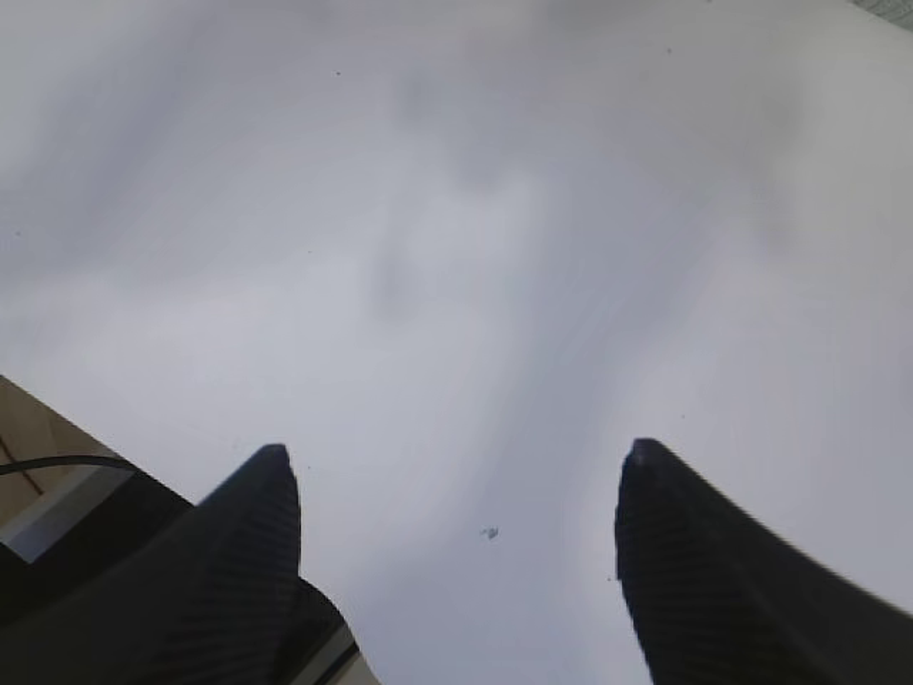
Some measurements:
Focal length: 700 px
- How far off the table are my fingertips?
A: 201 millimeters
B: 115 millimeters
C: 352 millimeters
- A
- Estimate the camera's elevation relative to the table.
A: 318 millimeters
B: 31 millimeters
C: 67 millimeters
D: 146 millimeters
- A
